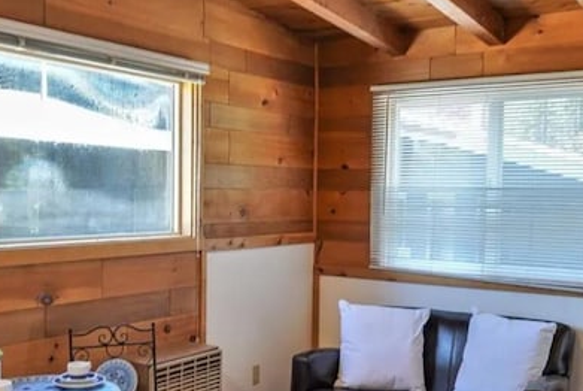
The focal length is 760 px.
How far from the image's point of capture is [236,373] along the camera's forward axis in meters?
4.26

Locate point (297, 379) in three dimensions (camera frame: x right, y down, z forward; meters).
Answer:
(0.03, 0.98, 4.00)

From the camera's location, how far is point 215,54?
4073 millimetres

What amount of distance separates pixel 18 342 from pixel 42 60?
3.90 ft

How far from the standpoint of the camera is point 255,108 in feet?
14.4

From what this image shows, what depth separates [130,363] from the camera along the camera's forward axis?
3346mm

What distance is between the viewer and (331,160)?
4.87m

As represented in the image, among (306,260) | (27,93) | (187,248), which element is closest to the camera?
(27,93)

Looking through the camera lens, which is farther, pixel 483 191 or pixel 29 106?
pixel 483 191

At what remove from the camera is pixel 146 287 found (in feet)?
12.0

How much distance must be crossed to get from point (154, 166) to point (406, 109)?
5.28ft

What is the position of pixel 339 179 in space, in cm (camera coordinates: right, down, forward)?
(30, -10, 485)

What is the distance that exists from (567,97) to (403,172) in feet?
3.31

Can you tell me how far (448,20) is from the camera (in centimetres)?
438

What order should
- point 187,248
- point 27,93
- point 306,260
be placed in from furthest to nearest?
point 306,260 > point 187,248 > point 27,93

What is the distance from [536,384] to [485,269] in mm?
942

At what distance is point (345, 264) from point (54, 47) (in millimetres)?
2370

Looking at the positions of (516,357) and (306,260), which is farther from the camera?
(306,260)

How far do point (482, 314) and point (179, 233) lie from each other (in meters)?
1.68

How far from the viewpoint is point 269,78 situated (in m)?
4.49

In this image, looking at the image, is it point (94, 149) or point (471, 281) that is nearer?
point (94, 149)

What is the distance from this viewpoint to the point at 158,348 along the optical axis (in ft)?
12.0

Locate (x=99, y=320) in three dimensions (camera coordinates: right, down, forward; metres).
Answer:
(-0.88, 0.57, 3.40)
